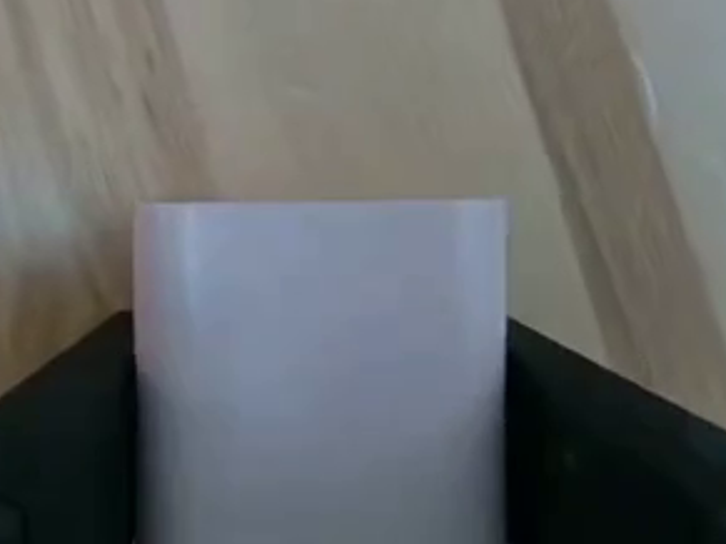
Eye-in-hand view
[request] Under 10 inches from the camera, pixel (679, 380)?
[reply] yes
[request] Along the optical axis, what's the offset from pixel (377, 445) to pixel (198, 73)? Tell me briefly.
[reply] The depth gap between pixel (377, 445) and the farther pixel (198, 73) is 0.9 inches.
[request] Give me the depth of the white charger block seen at (320, 390). Tell me briefly.
[reply] The white charger block seen at (320, 390) appears at a camera distance of 3.4 inches.
